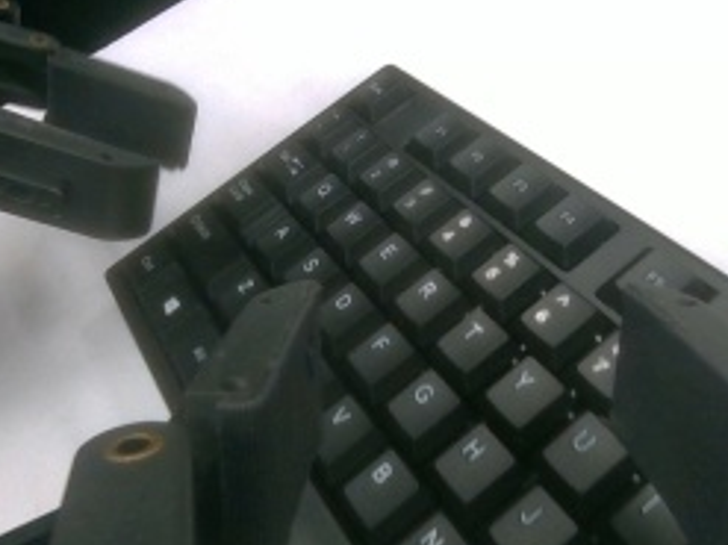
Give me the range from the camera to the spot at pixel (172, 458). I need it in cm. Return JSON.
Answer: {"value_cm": 6.6}
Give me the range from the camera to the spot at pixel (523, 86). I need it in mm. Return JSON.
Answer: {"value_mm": 238}
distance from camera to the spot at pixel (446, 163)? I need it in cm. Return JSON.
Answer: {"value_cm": 19.5}
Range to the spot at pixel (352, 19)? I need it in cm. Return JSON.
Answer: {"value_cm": 30.6}
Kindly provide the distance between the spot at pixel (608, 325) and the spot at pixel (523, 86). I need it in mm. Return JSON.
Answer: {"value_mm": 123}
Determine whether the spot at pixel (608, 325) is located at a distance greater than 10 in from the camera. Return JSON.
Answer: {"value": false}
